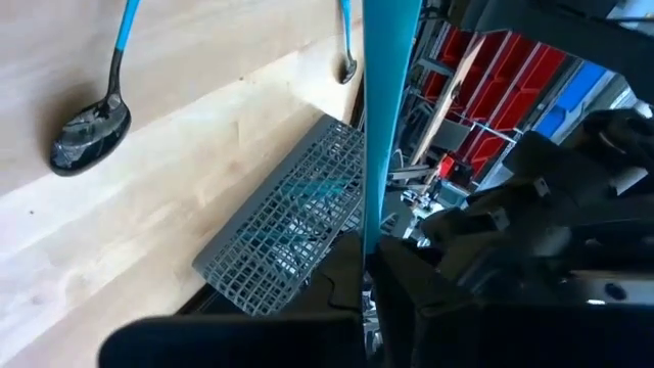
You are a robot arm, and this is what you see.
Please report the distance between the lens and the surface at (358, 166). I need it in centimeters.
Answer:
It's 48.3 cm away.
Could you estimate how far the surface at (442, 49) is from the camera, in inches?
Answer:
Somewhere near 121.5 in.
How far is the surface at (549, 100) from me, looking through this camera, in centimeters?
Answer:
Close to 360.7 cm.
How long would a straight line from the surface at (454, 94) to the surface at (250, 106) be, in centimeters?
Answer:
The distance is about 319.4 cm.
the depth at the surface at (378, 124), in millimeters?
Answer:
About 78 mm from the camera.
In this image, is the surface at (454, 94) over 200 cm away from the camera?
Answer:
yes
